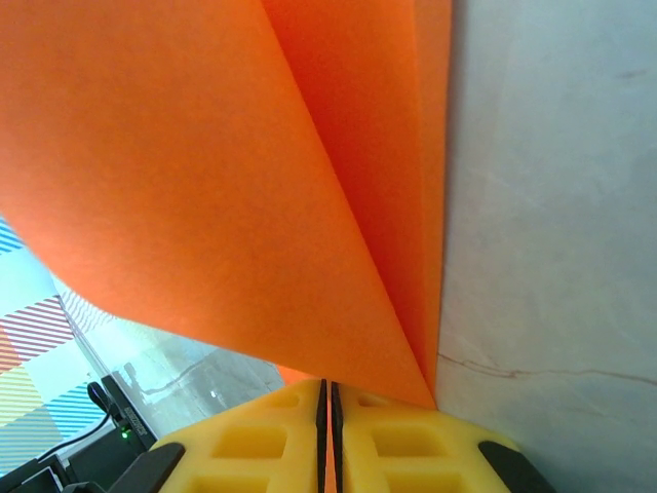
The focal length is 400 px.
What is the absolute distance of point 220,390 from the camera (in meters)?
0.168

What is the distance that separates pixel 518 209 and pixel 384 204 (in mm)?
19

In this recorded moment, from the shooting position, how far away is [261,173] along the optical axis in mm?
60

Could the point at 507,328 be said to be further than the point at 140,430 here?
No

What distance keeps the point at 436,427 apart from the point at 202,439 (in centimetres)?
3.8

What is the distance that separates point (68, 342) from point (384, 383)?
731 mm

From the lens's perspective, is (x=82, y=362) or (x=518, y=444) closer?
(x=518, y=444)

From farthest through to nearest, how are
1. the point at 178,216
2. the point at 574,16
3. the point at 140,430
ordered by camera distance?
the point at 140,430 → the point at 178,216 → the point at 574,16

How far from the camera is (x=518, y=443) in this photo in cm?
6.2

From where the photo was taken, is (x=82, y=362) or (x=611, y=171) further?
(x=82, y=362)

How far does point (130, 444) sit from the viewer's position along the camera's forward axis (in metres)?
0.400

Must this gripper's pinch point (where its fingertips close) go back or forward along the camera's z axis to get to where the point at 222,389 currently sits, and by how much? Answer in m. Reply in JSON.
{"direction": "forward", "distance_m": 0.072}

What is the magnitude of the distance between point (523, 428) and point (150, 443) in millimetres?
430

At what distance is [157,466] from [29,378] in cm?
73.3

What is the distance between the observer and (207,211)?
0.200ft

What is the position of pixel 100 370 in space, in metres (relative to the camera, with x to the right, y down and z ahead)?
(-0.286, 0.156, 0.512)

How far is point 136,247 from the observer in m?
0.061

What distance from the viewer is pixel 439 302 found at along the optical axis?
0.207 ft

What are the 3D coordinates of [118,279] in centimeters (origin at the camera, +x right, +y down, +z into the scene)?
(-3.2, 0.5, 6.2)

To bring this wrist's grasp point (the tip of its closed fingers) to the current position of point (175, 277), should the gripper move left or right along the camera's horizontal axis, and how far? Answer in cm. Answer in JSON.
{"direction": "left", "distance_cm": 2.5}

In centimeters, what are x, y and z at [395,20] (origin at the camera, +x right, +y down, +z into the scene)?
(0.9, -2.8, 4.9)

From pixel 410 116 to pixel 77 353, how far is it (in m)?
0.770

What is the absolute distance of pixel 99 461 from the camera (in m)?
0.384

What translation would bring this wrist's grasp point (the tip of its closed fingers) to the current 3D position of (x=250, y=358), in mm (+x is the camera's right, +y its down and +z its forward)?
(-25, 1, 37)

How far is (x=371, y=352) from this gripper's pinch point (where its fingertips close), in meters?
0.030

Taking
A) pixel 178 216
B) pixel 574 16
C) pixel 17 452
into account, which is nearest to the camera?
pixel 574 16

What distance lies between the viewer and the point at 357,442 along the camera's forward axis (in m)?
0.063
